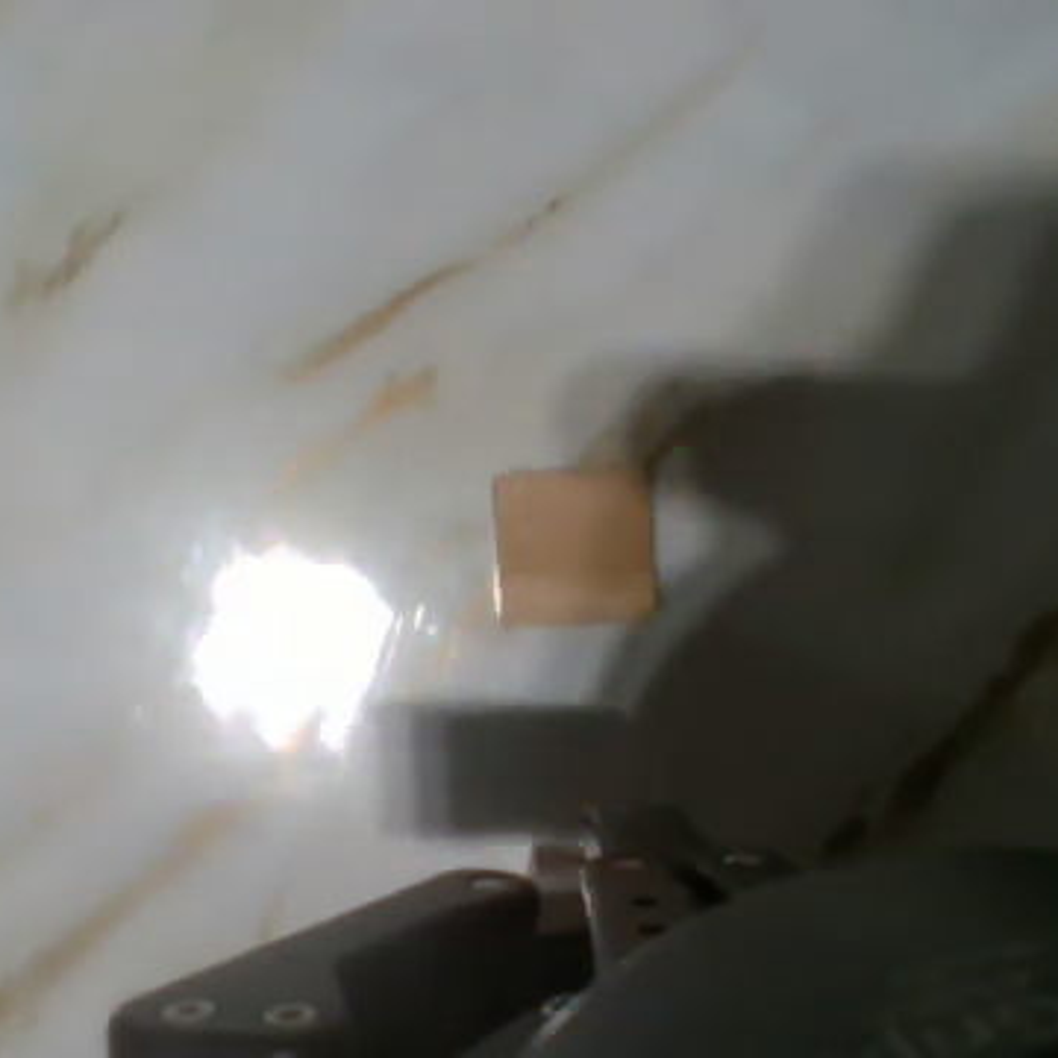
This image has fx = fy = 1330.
**Question:** To grasp the block, what opening width is needed? Round it. Don't use digits.
**Answer:** one inch

**Question:** What's the depth to the block? Round it. Don't use digits.
**Answer:** ten inches

